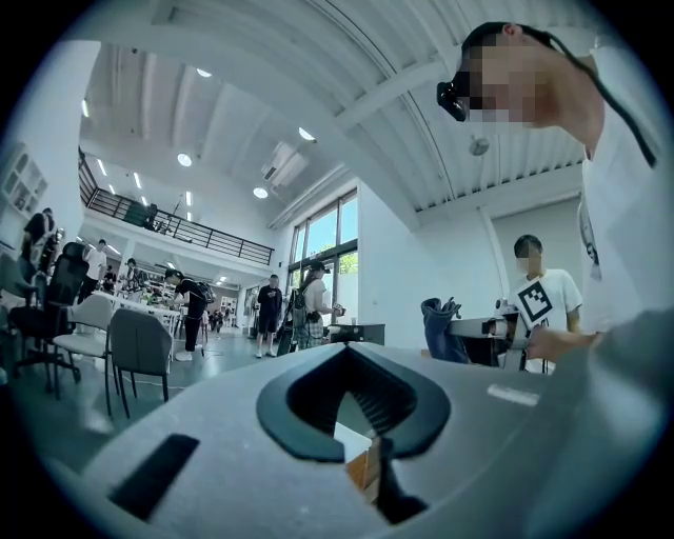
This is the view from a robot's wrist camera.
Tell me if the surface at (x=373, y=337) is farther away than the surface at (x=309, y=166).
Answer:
no
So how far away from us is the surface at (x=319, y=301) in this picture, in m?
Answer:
Looks like 1.76 m.
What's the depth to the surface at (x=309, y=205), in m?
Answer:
It's about 5.33 m away.
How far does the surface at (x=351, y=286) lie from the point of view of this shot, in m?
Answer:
About 3.68 m.
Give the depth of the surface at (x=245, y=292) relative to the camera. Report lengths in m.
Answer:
Somewhere near 6.22 m.
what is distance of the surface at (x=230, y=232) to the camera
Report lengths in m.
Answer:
5.46 m, roughly.
